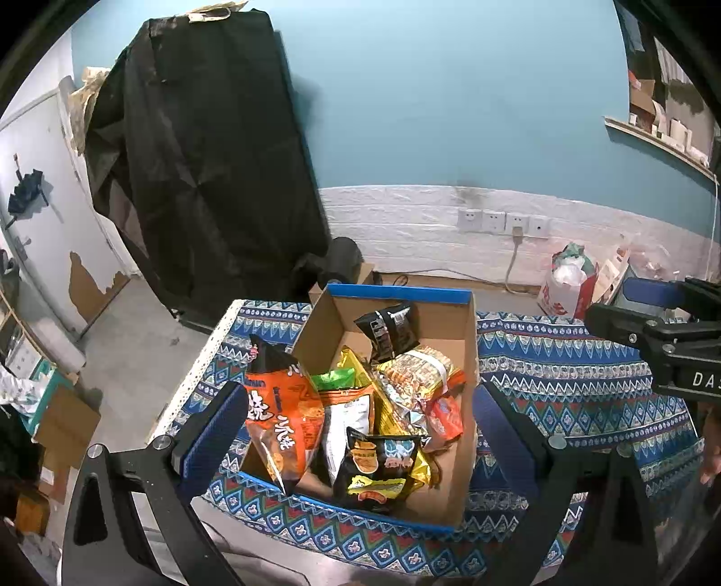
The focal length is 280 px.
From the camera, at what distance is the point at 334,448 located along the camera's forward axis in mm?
259

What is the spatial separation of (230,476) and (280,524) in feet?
0.347

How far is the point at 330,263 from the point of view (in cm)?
95.8

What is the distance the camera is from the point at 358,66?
603mm

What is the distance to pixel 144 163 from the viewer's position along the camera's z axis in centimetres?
44.1

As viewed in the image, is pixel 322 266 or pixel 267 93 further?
pixel 322 266

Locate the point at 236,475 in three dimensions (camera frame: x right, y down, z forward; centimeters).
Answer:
(-17.3, 24.4, 31.1)

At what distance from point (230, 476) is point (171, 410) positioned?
196 mm

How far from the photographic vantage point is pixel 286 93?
67.0cm

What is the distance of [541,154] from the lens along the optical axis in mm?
617

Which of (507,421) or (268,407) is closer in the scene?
(507,421)

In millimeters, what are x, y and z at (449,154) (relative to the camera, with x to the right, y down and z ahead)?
(281, -462, 734)

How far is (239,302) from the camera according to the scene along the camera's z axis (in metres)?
0.603

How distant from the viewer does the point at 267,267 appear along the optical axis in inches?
30.47

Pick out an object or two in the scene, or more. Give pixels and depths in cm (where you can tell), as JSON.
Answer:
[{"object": "cardboard box", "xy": [466, 360]}, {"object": "orange bag", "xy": [283, 405], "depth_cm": 25.2}, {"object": "black packet", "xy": [389, 331], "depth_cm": 38.4}, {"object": "black-and-yellow packet", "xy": [381, 469], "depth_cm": 22.5}]

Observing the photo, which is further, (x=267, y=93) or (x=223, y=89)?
(x=267, y=93)

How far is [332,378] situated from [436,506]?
0.704ft

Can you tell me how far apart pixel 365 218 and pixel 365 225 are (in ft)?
0.094
